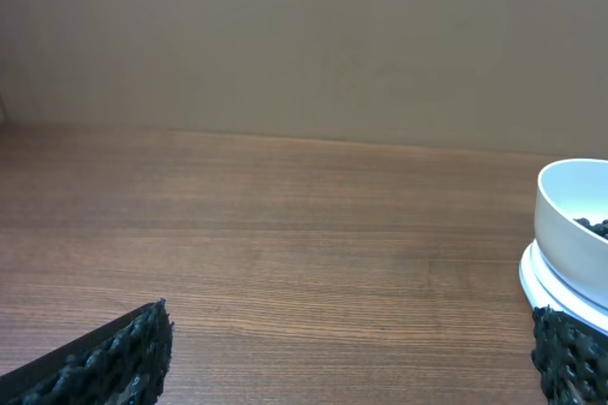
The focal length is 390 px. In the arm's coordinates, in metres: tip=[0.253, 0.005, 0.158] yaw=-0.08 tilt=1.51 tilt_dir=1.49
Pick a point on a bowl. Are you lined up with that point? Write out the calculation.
Bowl: at (596, 190)
Where the gripper would land if it went straight down: below the image
Gap right in the image ≈ 0.231 m
Gap up in the image ≈ 0.259 m
Image right, in the arm's axes = (cos(yaw), sin(yaw)) = (cos(-0.08), sin(-0.08)) = (0.997, -0.080)
Image up, in the arm's axes = (-sin(yaw), cos(yaw)) = (0.080, 0.997)
Move = gap right × image right + gap up × image up = 0.231 × (0.997, -0.080) + 0.259 × (0.080, 0.997) = (0.251, 0.240) m
Goal = tip + move = (0.253, 0.005) + (0.251, 0.240) = (0.504, 0.245) m
Distance to move = √(0.251² + 0.240²) = 0.347 m
Lined up (within 0.02 m)? 0.347 ≥ 0.02, so no
